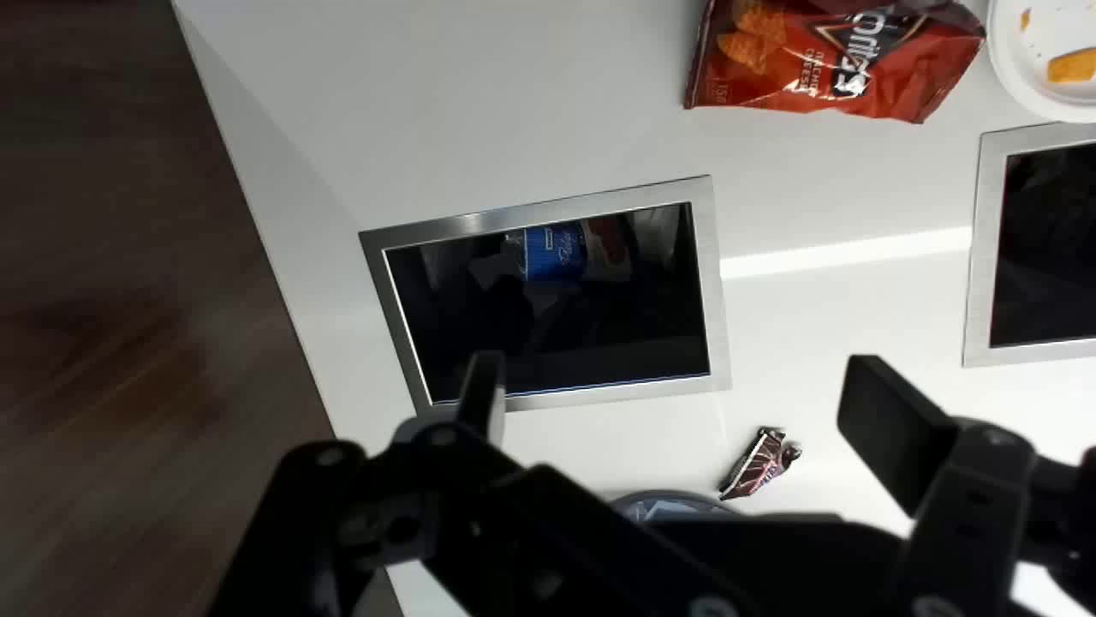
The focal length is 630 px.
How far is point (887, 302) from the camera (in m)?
0.50
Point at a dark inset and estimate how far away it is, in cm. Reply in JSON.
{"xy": [572, 292], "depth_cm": 52.6}
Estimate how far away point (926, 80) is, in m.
0.37
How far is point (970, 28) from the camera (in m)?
0.33
